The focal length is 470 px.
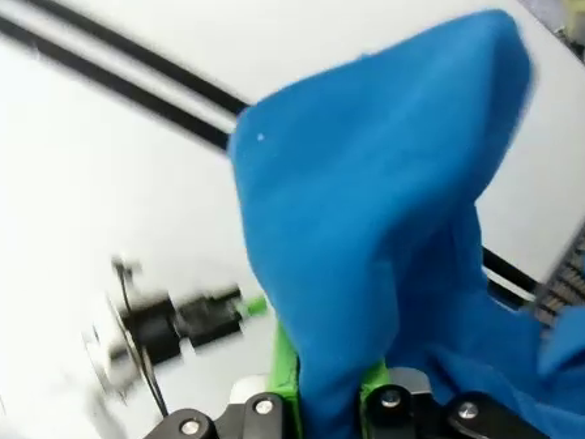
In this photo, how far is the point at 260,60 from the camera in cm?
81.9

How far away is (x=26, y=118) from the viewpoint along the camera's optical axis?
695mm

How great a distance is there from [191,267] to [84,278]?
18.7 cm

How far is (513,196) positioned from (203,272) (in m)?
0.74

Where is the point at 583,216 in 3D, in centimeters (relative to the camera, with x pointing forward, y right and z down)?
(115.9, 81.4, -1.4)

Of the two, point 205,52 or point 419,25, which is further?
point 419,25

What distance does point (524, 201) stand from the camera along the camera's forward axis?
1058 millimetres

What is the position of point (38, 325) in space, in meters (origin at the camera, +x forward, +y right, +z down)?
(0.721, -0.439, 0.176)

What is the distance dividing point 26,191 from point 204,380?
451 millimetres

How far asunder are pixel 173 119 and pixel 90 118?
0.14 m

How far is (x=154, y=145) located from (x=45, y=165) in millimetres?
191

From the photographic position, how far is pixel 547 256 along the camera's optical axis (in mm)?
1077

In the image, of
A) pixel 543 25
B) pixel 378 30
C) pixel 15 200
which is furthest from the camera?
pixel 543 25

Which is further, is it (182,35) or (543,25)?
(543,25)

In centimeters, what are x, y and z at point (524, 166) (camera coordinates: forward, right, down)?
(107.5, 57.2, -13.6)

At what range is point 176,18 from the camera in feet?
2.46

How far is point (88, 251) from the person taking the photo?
74.3 cm

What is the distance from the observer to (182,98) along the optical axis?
779mm

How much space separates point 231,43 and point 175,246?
363 millimetres

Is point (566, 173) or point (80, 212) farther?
point (566, 173)

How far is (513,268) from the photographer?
102.5 centimetres

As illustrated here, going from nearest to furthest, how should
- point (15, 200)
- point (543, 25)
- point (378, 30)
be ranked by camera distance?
point (15, 200)
point (378, 30)
point (543, 25)

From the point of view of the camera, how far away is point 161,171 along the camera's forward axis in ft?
2.55
